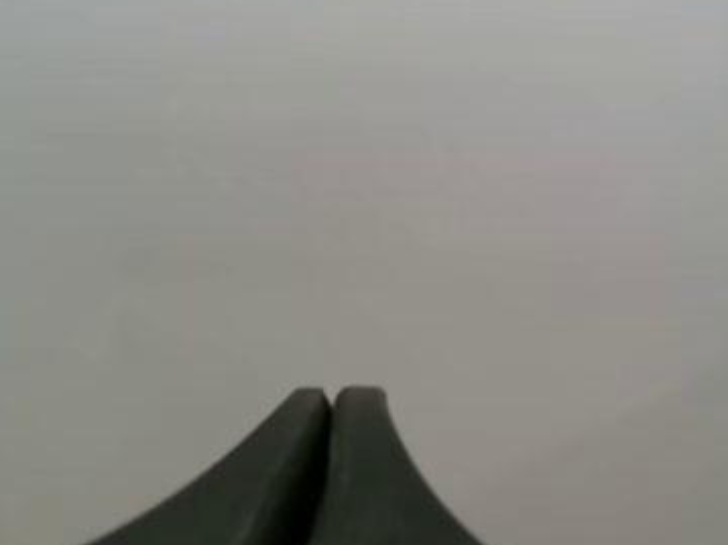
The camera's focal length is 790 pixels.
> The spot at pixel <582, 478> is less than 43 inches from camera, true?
Yes.
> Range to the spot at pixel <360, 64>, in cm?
39 centimeters.
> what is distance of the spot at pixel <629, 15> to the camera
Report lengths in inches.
The depth is 14 inches.
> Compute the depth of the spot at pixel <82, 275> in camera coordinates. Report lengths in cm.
46 centimeters, roughly.
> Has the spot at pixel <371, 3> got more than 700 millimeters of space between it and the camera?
No.
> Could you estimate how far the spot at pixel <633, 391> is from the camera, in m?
Around 0.43 meters.
